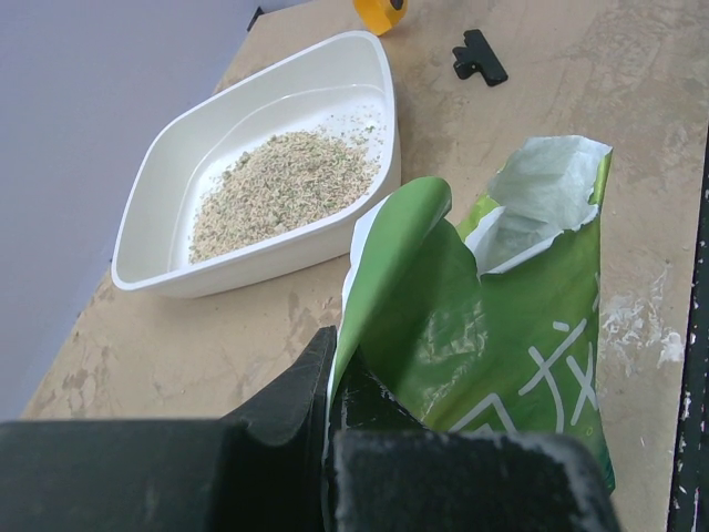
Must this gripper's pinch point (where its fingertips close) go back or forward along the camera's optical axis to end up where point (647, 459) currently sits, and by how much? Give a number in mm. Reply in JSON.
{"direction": "forward", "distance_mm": 113}

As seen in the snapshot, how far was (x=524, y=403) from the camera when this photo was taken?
0.14 m

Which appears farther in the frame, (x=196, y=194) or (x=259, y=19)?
(x=259, y=19)

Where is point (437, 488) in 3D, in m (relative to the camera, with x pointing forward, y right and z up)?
(0.031, 0.005, -0.016)

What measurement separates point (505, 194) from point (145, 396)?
1.516ft

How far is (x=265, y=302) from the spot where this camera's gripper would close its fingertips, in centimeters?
33.1

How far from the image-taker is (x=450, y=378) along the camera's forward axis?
0.435ft

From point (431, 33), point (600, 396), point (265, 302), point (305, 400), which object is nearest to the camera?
point (305, 400)

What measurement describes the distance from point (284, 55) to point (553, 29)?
0.42 metres

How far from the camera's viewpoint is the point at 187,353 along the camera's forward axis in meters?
0.48

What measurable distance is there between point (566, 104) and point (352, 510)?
1.510ft

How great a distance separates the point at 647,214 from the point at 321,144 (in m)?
0.36

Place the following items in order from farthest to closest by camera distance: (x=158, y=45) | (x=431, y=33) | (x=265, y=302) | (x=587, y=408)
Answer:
(x=158, y=45) → (x=431, y=33) → (x=265, y=302) → (x=587, y=408)

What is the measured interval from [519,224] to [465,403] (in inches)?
2.87

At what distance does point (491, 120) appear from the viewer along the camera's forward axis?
44.0 centimetres

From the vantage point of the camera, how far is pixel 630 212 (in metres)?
0.34

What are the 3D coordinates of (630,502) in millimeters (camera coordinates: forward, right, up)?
(256, 161, -140)

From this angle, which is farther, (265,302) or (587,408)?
(265,302)

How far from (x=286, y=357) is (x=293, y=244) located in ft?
0.37

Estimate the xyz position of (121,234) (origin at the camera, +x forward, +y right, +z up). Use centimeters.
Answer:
(50.9, -28.5, 4.2)

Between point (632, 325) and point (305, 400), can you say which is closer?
point (305, 400)

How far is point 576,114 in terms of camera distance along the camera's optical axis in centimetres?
39.8

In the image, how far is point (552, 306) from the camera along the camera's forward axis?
6.02 inches

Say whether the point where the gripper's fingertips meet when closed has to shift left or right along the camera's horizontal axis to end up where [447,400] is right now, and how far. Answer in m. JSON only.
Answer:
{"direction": "right", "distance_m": 0.034}

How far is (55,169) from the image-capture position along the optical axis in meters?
0.60

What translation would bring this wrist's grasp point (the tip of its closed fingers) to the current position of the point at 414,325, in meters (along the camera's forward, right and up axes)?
(-0.015, 0.025, 0.007)

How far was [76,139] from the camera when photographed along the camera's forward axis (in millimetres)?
618
